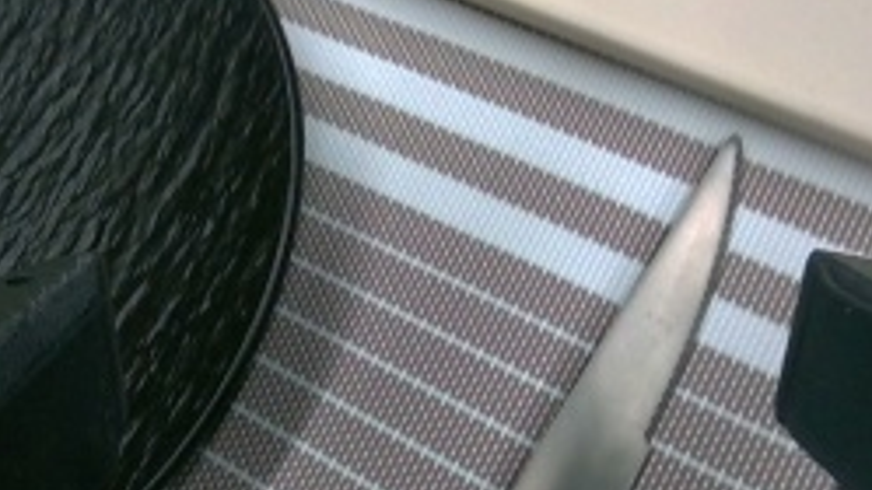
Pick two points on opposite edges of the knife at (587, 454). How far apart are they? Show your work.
Physical size ≈ 2.1 cm
Opposite edges: (543, 429), (631, 480)
Size in the image = √((631 − 543)² + (480 − 429)²) = 102 px
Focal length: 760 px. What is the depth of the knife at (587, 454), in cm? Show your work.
Distance = focal length × physical size ÷ size in the image = 760 × 2.1 ÷ 102 = 15.6 cm
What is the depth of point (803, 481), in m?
0.157
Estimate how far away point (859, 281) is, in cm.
8.6
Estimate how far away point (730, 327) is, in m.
0.168
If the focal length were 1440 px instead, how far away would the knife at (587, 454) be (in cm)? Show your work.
Distance = focal length × physical size ÷ size in the image = 1440 × 2.1 ÷ 102 = 29.6 cm
